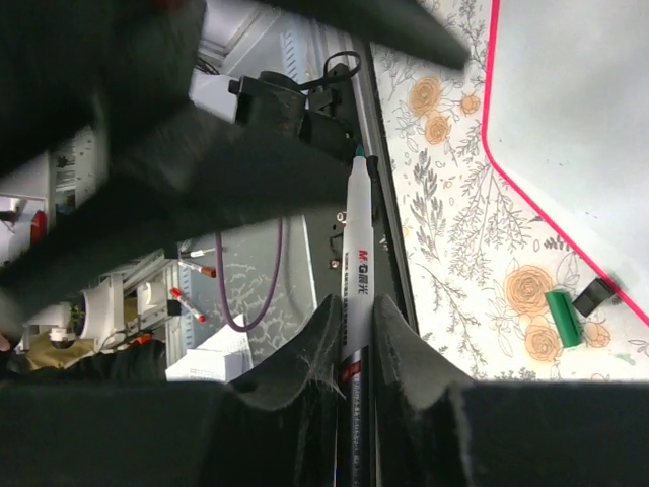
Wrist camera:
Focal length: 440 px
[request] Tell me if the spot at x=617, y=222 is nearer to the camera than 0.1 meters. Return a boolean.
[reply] False
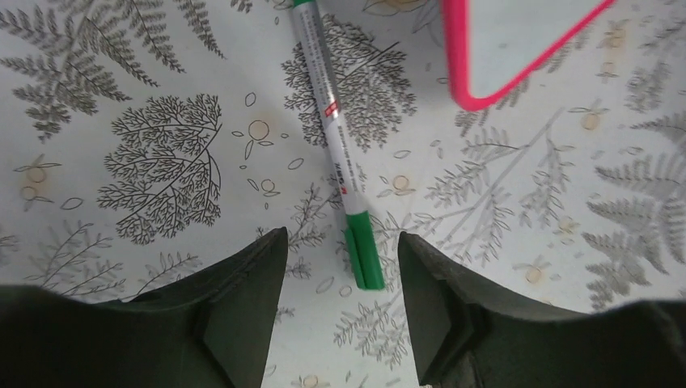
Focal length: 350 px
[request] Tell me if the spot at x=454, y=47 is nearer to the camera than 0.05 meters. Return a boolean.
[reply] False
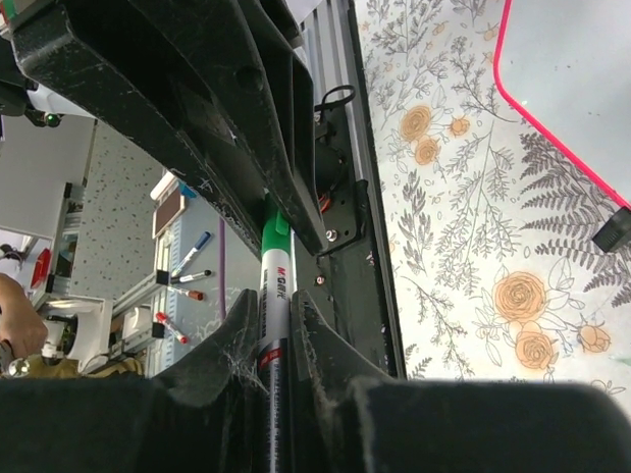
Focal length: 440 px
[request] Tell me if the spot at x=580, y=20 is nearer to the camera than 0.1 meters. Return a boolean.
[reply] False
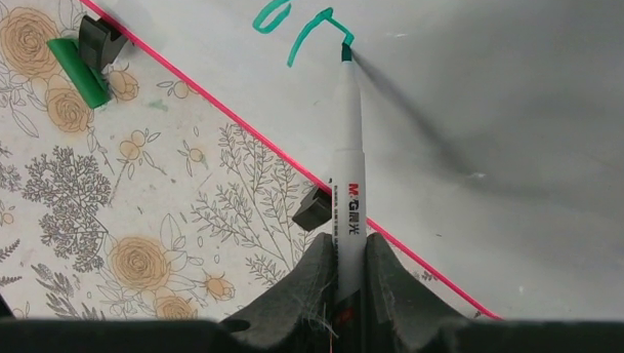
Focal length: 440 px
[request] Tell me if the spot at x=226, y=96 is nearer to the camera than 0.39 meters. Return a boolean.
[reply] True
